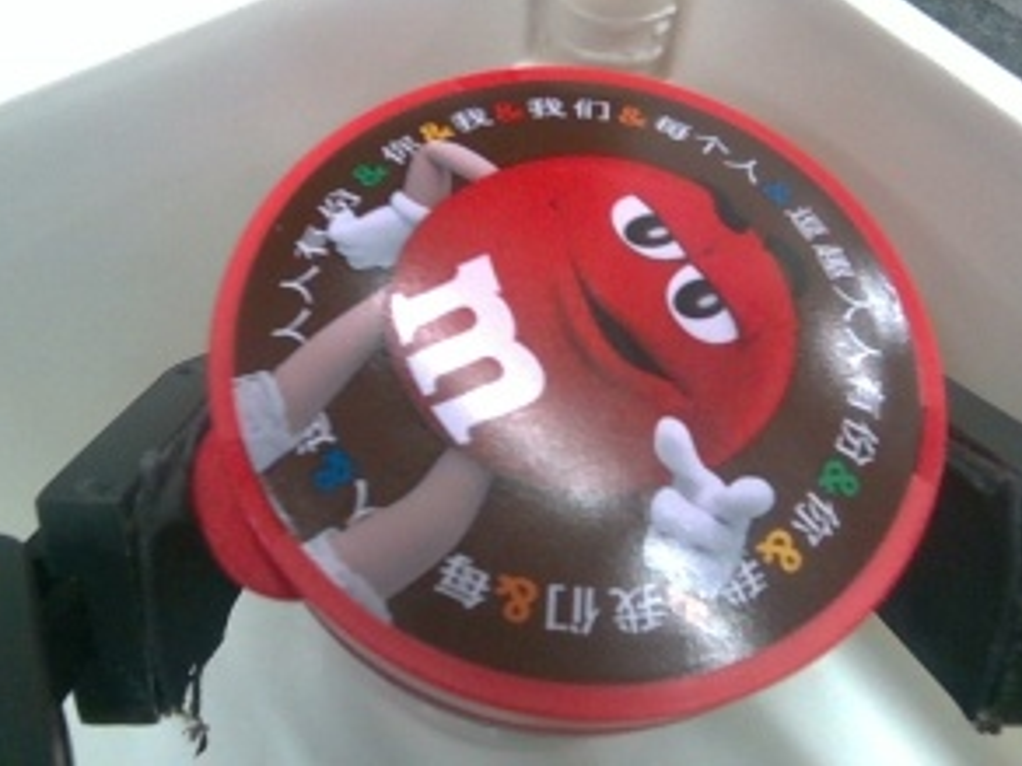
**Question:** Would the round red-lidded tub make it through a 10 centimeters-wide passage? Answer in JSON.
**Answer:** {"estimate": true}

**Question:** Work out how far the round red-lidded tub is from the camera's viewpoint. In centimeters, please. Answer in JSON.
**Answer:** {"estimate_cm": 5.5}

